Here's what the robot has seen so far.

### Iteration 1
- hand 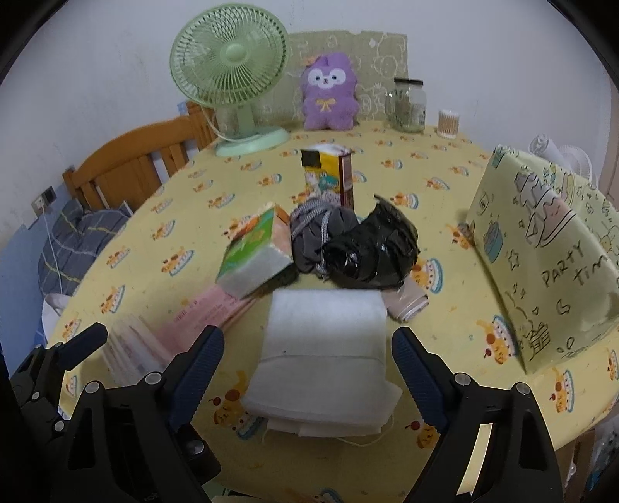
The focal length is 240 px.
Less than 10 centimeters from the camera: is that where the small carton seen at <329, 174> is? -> nope

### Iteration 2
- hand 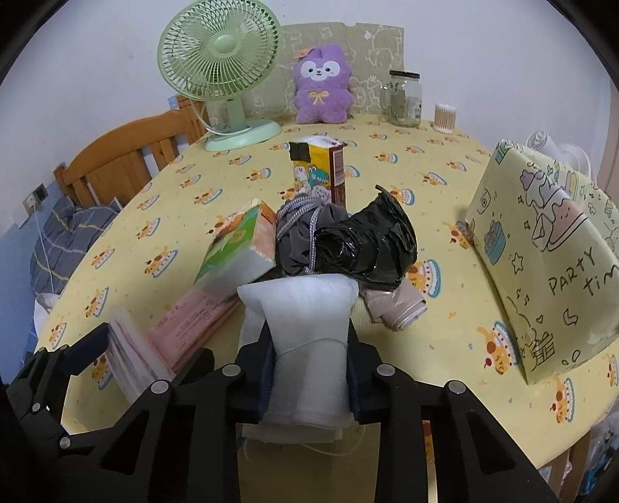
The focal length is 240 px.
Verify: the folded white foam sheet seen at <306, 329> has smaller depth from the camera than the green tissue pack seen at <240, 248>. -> yep
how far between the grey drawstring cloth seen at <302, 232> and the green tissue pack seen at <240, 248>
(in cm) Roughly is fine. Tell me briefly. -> The distance is about 4 centimeters.

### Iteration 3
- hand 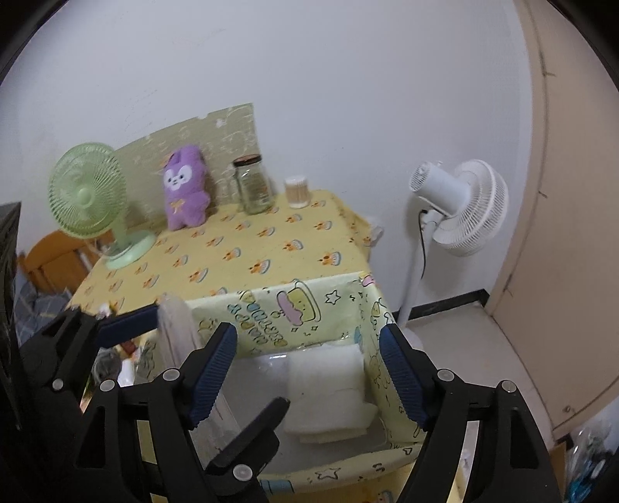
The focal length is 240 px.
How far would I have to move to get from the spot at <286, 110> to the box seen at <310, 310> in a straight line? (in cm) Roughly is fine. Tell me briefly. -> They're about 55 centimeters apart.
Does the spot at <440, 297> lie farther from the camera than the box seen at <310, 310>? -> yep

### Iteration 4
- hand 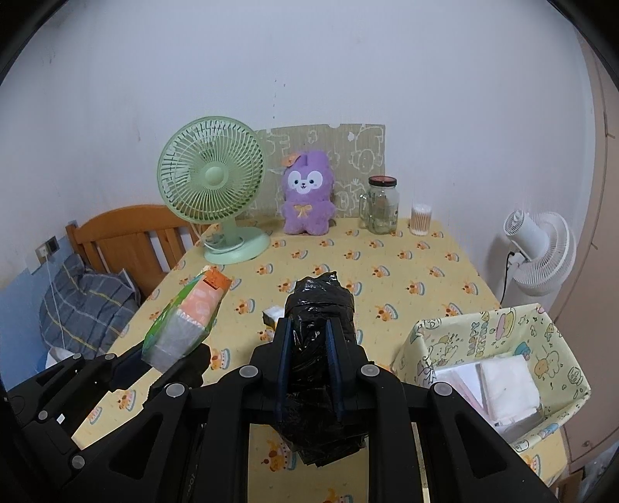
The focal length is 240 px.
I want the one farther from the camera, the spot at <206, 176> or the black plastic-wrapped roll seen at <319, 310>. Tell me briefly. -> The spot at <206, 176>, I'd say.
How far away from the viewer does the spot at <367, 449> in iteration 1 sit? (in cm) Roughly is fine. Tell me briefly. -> 10 centimeters or so.
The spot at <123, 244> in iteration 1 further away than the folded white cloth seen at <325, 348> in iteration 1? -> yep

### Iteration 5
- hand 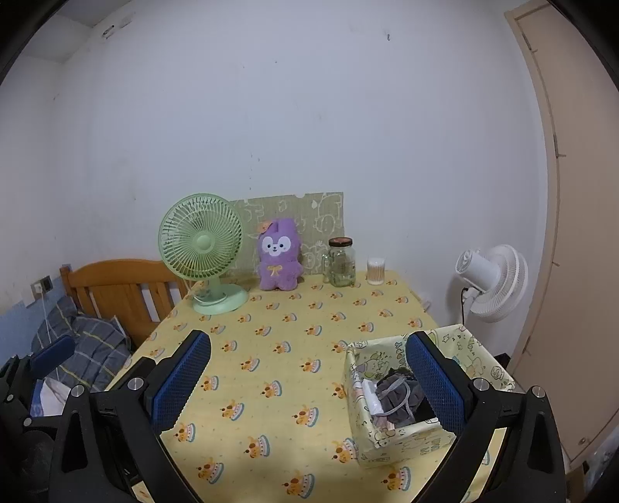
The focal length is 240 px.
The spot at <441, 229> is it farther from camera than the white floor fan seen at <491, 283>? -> yep
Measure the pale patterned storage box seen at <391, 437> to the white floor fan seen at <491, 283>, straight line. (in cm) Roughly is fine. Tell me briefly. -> My estimate is 72 centimeters.
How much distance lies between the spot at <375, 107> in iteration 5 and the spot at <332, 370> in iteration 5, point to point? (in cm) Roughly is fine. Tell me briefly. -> ~78 centimeters
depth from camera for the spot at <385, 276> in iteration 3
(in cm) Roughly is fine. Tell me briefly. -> Approximately 89 centimeters.
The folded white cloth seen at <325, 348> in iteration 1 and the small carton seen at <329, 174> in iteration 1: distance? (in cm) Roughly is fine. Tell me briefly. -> That's roughly 15 centimeters.
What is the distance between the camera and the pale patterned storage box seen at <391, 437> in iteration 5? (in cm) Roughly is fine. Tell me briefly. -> Depth: 17 centimeters.
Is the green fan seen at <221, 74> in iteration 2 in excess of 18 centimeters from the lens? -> yep
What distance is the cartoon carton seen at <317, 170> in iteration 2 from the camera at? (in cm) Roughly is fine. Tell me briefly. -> It's about 18 centimeters away.
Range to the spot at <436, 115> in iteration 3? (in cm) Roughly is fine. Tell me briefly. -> 54 centimeters or so.
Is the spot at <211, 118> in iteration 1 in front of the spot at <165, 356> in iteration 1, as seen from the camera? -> nope
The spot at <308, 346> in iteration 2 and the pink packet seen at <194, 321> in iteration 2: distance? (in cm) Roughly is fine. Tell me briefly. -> Around 9 centimeters, point to point.
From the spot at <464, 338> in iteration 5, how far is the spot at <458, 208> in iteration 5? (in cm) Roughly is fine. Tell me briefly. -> I'd say 64 centimeters.
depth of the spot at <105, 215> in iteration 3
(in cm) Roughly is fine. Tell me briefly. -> Roughly 38 centimeters from the viewpoint.
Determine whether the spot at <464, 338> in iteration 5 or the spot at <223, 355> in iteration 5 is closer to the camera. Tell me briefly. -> I'd say the spot at <464, 338> in iteration 5.
